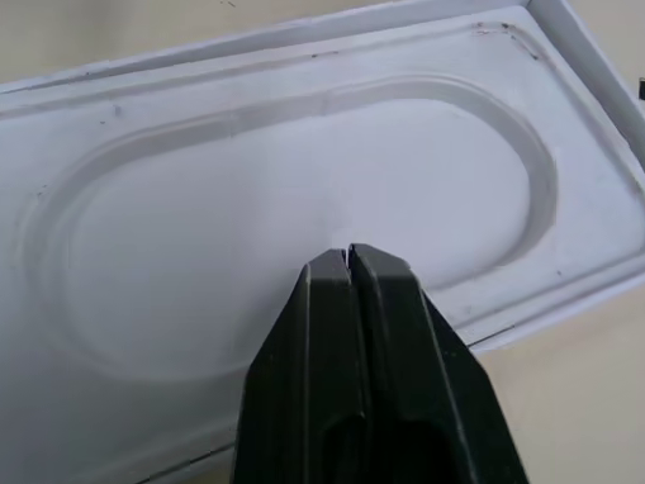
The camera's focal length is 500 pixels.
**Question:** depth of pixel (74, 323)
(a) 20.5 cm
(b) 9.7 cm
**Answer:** (b)

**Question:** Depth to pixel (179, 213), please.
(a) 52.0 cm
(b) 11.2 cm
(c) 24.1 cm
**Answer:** (b)

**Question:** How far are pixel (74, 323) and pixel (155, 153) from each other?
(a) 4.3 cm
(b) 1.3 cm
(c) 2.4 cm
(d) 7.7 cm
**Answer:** (a)

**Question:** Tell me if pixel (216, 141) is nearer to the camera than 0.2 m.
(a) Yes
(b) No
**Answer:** (a)

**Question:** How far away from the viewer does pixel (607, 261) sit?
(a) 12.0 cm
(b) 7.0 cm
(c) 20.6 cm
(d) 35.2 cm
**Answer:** (a)

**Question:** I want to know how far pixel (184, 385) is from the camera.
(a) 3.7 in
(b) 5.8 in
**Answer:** (a)

